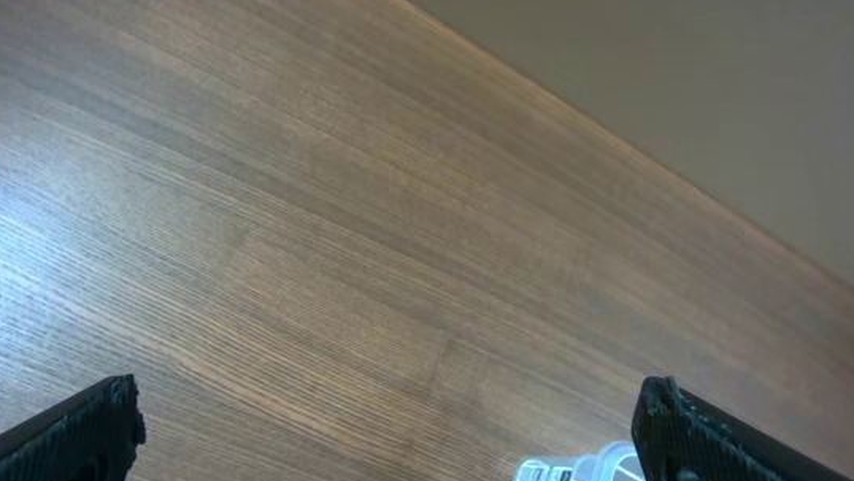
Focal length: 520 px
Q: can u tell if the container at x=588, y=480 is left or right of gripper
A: right
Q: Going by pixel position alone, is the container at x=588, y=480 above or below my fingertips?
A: below
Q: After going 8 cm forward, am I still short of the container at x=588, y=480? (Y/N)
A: Y
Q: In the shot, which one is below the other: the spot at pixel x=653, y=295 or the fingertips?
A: the fingertips
